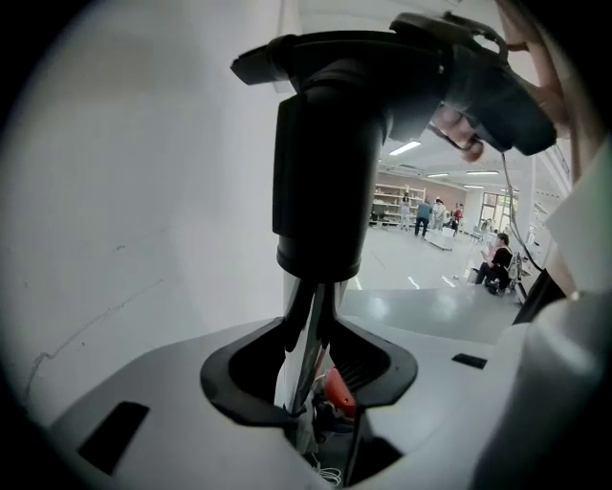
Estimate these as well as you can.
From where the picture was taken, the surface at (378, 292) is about 151 centimeters away.
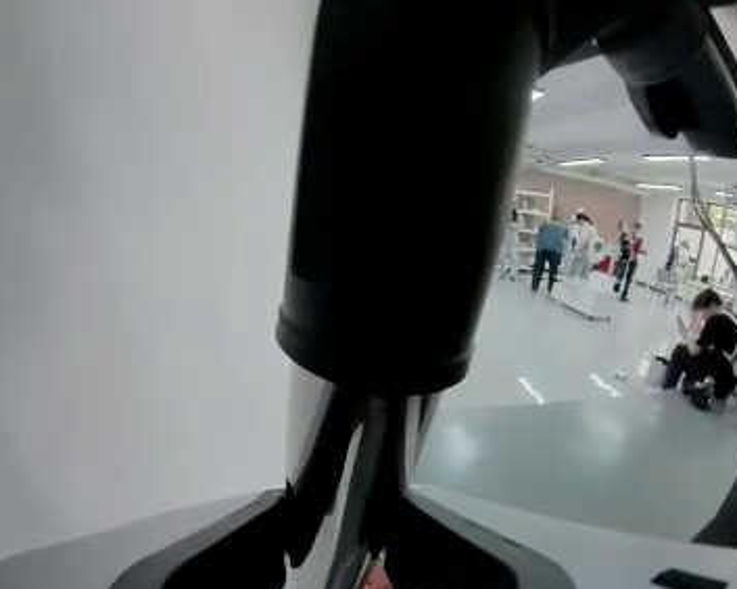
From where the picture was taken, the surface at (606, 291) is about 398 centimeters away.
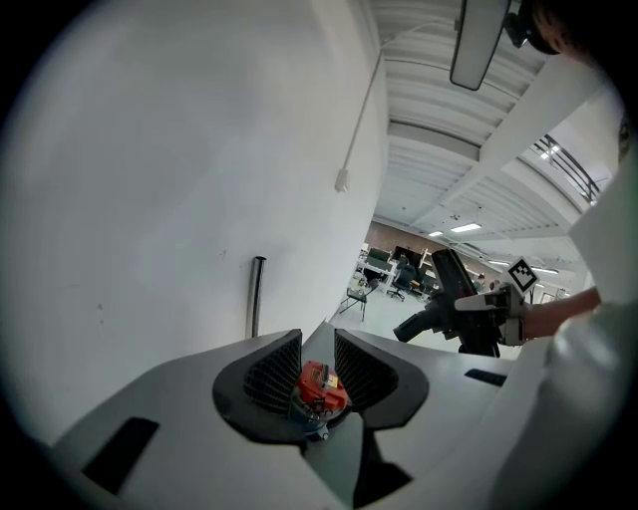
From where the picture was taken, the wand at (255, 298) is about 42 centimeters away.
